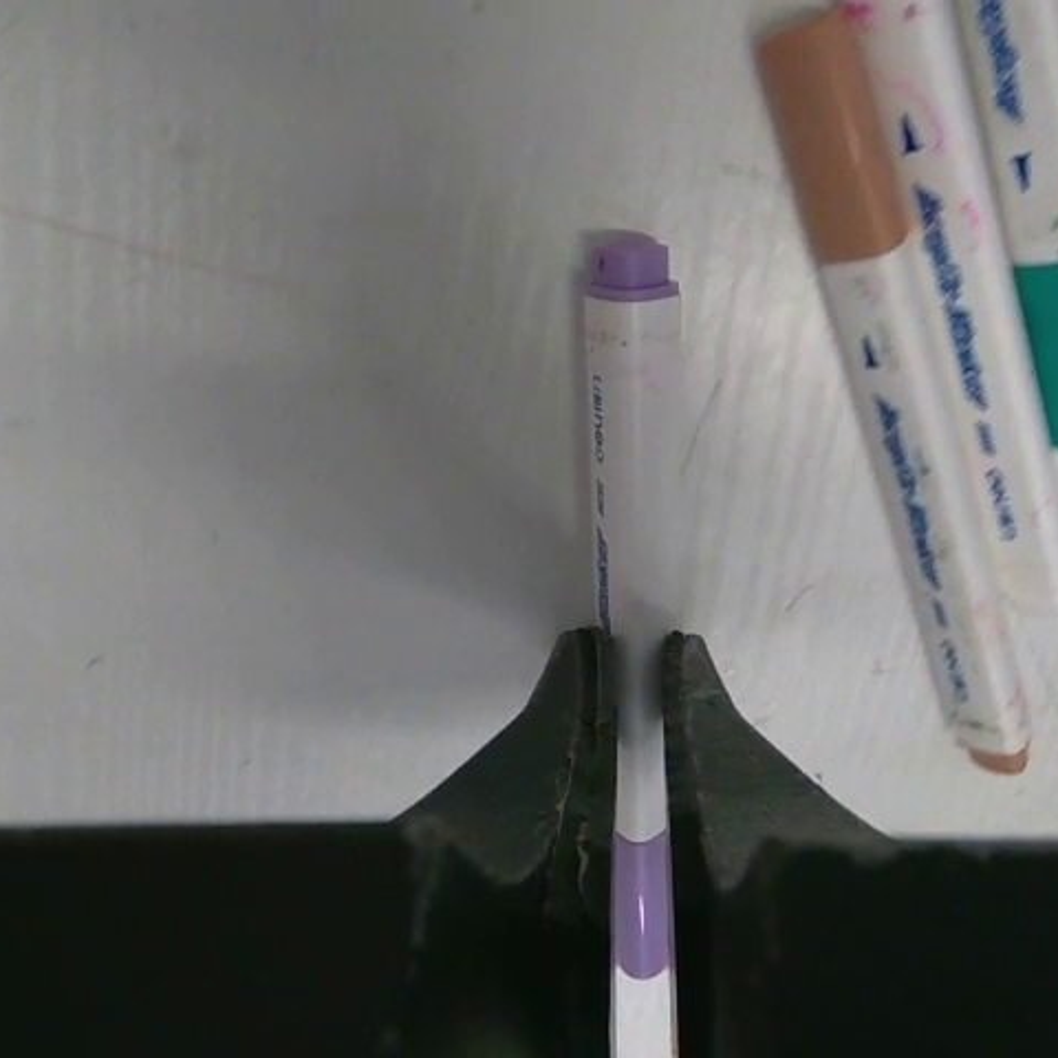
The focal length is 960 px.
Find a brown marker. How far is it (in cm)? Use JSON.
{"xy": [873, 265], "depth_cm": 13.0}
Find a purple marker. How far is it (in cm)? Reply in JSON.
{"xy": [633, 309], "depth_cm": 12.9}
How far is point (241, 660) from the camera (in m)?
0.145
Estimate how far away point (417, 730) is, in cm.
15.4
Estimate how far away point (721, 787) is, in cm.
8.6
